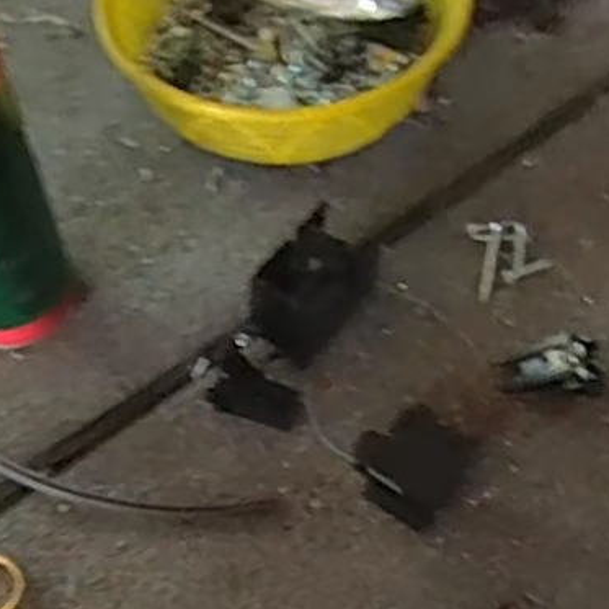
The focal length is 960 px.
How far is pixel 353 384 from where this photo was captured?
1.534ft

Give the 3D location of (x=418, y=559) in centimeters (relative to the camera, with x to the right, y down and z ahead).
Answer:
(5.1, 11.3, 41.9)

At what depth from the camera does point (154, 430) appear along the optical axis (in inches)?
17.78

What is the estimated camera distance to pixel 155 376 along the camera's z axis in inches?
18.37

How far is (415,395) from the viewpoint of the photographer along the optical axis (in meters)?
0.466

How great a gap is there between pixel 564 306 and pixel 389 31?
0.606 feet

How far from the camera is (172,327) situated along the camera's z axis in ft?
1.582

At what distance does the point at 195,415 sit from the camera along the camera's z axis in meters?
0.455

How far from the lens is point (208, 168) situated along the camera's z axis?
540 mm

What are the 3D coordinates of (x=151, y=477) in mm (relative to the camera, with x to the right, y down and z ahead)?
(-71, 80, 438)

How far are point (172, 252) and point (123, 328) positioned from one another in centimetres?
5.3

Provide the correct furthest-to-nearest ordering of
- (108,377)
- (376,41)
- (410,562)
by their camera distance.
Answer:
(376,41), (108,377), (410,562)

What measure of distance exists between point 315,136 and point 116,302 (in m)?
0.133

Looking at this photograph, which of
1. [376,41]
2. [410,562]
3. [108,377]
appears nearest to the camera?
[410,562]

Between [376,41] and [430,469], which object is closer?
[430,469]

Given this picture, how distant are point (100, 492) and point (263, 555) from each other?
81 millimetres

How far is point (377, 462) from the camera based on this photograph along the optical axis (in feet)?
1.383

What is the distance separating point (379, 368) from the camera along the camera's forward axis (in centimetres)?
47.4

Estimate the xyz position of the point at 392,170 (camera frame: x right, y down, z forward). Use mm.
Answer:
(48, -73, 543)

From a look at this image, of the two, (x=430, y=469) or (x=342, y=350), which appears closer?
(x=430, y=469)

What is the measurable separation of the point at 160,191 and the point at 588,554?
28.9cm

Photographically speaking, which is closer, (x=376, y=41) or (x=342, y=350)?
(x=342, y=350)

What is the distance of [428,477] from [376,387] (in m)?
0.063
